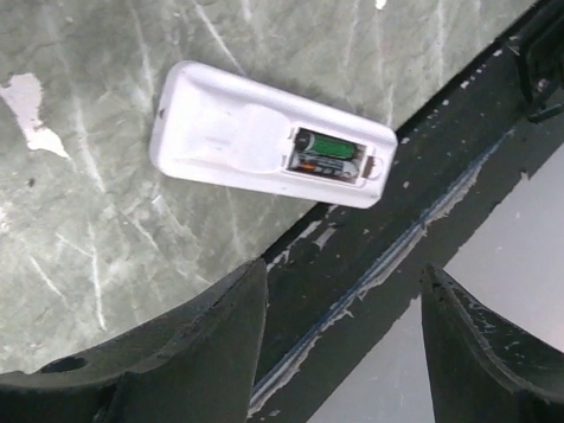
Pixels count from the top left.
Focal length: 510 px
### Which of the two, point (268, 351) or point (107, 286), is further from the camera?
Point (268, 351), it's more distant.

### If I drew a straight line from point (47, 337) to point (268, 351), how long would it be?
It comes to 0.119 m.

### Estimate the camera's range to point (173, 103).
0.214 m, roughly.

